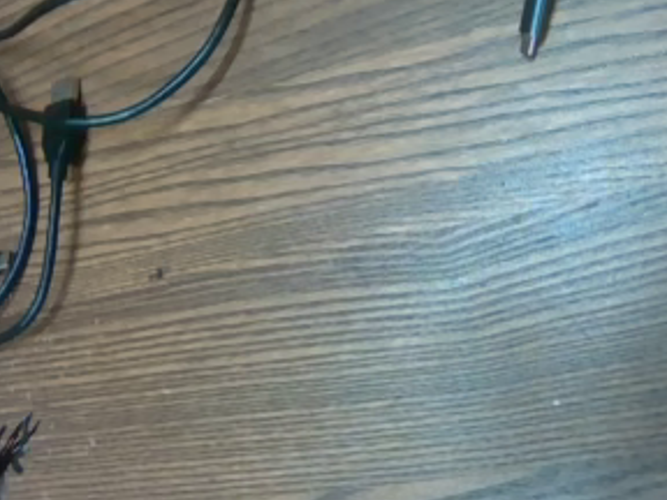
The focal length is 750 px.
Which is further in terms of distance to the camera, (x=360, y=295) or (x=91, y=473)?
(x=91, y=473)

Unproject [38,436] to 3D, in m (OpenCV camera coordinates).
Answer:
(-0.129, 0.081, 0.346)

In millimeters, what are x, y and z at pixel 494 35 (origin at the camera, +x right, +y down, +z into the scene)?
(62, -82, 280)

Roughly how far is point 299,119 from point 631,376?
160 millimetres

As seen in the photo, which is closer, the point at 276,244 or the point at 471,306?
the point at 471,306

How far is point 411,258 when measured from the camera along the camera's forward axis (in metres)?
0.29

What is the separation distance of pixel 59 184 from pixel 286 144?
10.8 centimetres

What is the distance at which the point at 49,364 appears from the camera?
13.59 inches

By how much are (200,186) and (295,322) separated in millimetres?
72

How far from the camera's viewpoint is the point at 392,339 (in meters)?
0.29

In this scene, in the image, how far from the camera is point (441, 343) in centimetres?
28.4

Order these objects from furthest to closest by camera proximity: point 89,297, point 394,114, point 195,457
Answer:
point 89,297
point 195,457
point 394,114

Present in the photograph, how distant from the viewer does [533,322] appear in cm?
27.3

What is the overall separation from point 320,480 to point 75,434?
11.4cm

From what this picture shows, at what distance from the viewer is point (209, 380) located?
1.042 ft

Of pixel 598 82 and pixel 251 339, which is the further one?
pixel 251 339

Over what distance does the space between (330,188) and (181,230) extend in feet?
0.23

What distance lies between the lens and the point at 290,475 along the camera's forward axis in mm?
304

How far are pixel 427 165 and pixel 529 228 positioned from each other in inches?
1.80

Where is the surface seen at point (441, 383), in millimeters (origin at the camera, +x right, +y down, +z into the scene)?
(41, 49, 284)

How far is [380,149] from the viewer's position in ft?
0.97

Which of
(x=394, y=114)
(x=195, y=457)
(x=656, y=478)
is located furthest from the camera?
(x=195, y=457)

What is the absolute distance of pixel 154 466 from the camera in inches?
12.82
